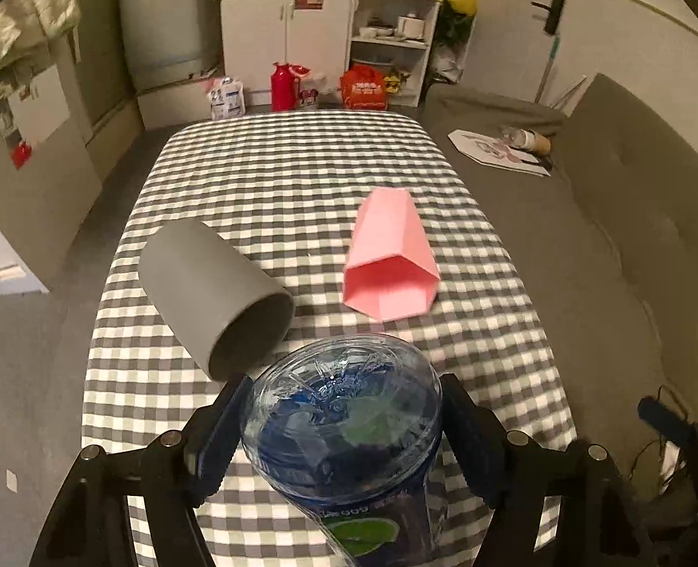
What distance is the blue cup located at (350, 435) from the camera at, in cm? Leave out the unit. 7.4
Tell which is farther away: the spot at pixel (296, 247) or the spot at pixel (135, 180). spot at pixel (135, 180)
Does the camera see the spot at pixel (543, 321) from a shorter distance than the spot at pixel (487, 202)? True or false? true
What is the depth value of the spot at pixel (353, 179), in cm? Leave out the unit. 32.3
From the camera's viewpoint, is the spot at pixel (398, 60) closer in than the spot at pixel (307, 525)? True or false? false
